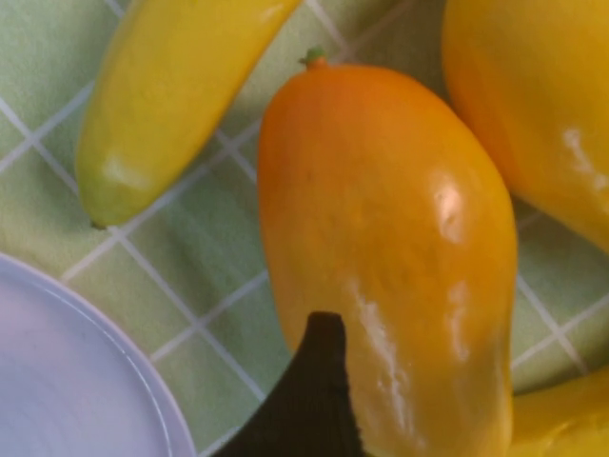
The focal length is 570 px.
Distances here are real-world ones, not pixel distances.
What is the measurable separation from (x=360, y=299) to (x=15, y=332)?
0.395 ft

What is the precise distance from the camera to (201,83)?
0.460ft

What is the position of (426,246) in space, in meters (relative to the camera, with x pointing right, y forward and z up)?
(0.028, 0.129, -0.002)

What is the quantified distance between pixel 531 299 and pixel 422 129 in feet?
0.276

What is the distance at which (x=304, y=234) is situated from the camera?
0.455 ft

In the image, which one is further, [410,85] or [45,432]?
[45,432]

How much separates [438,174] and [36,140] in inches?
4.83

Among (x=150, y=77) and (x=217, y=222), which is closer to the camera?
(x=150, y=77)

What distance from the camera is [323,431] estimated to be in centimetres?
7.2

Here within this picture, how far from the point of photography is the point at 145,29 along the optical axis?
5.36 inches

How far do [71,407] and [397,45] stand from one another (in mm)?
156

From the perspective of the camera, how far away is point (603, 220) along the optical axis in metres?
0.141

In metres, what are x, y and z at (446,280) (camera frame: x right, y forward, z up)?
(0.033, 0.130, -0.010)

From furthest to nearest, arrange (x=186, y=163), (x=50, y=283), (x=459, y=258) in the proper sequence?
(x=50, y=283) → (x=186, y=163) → (x=459, y=258)

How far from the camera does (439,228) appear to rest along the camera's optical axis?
0.129 m

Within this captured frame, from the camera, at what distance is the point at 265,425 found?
2.89 inches

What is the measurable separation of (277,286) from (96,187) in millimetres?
54

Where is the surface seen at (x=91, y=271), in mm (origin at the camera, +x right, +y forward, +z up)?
(-67, 186, -11)

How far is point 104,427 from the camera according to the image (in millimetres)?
195

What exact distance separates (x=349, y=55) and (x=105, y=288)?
0.107m

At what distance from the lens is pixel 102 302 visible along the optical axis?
0.619 feet

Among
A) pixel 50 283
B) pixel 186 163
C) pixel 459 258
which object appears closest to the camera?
pixel 459 258

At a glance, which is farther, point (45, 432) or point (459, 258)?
point (45, 432)
